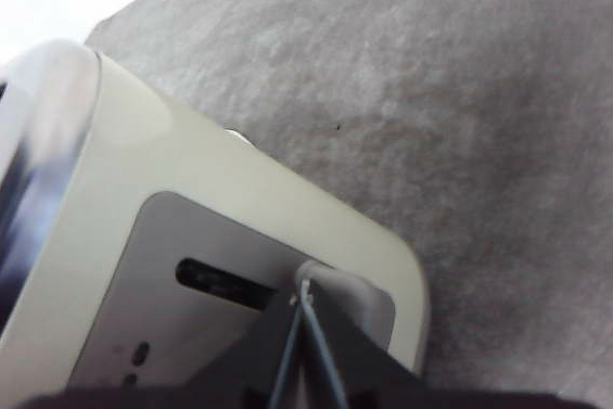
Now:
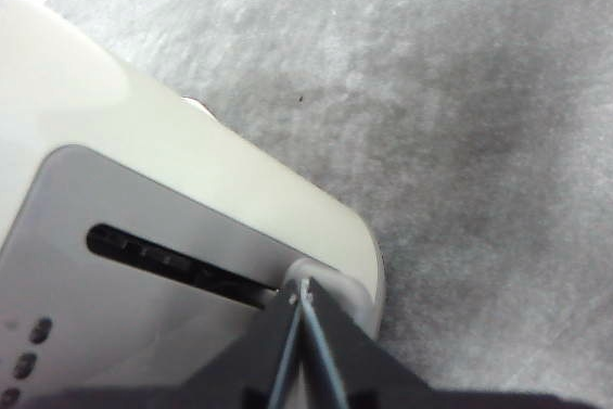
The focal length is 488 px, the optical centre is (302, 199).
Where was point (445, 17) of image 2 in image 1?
[476, 46]
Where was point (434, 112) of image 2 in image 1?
[469, 137]
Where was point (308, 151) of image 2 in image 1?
[348, 177]
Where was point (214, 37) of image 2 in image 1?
[251, 70]
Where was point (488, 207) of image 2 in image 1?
[528, 228]
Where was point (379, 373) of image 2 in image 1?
on the gripper
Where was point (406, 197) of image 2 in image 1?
[446, 220]
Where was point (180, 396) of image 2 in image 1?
on the gripper
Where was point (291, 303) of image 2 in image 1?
on the gripper
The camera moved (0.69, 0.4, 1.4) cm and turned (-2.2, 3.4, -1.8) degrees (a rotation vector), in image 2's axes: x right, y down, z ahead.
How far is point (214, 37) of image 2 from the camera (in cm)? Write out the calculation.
Match in image 1: (251, 70)
Lens distortion: small
Without the rotation = (251, 70) rotated by (2.2, -3.4, 1.8) degrees = (225, 47)
Disparity in x = 225 - 214 = 11 px
Pixels from centre = 225 - 302 = -77 px
Depth = (focal length × move right - pixels from centre × move ahead) / disparity = (488 × 0.69 - (-77) × 1.4) / 11 = (336.72 - (-107.8)) / 11 = 444.52 / 11 = 40.4 cm
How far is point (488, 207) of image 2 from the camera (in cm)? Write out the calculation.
Match in image 1: (528, 228)
Lens distortion: small
Without the rotation = (528, 228) rotated by (2.2, -3.4, 1.8) degrees = (493, 215)
Disparity in y = 215 - 207 = 8 px, too small to triangulate
Depth by eye ≈ 20.0 cm
